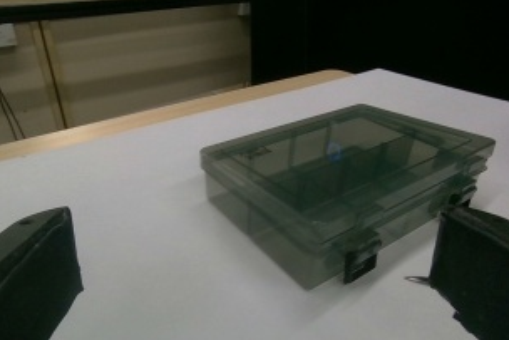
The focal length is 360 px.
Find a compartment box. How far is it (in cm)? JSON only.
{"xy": [347, 183], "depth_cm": 31.3}
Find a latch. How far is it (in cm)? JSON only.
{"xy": [362, 262], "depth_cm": 23.6}
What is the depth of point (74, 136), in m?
0.481
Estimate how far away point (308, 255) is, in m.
0.219
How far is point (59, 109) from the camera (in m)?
1.479
